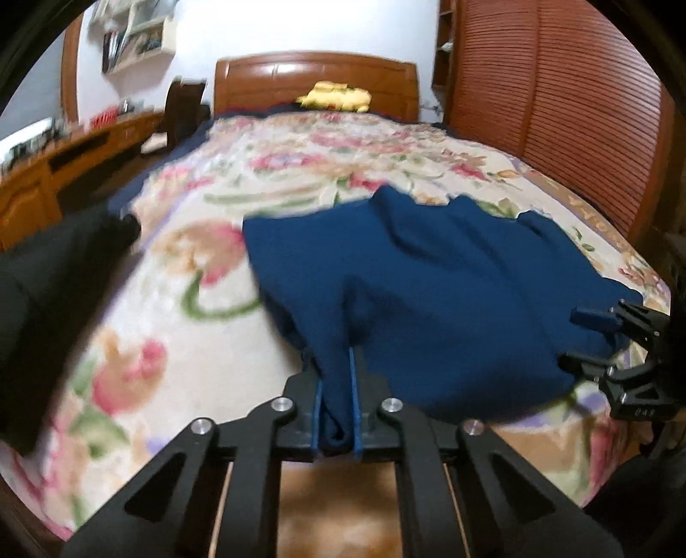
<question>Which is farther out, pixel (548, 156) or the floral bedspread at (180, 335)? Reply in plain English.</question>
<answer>Out of pixel (548, 156) and the floral bedspread at (180, 335), the one further from the camera is pixel (548, 156).</answer>
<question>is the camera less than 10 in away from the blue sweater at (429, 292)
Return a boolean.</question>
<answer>True</answer>
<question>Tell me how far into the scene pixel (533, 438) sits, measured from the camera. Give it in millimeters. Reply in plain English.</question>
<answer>From where the picture was taken, pixel (533, 438) is about 124 mm away.</answer>
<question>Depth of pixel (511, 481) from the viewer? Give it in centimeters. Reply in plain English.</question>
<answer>Pixel (511, 481) appears at a camera distance of 4.4 cm.</answer>
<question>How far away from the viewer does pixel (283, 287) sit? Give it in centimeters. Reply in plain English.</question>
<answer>From the viewpoint of this photo, pixel (283, 287) is 19.0 cm away.</answer>
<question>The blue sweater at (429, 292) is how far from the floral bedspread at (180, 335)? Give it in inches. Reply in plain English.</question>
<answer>The blue sweater at (429, 292) lies at a distance from the floral bedspread at (180, 335) of about 8.3 in.</answer>
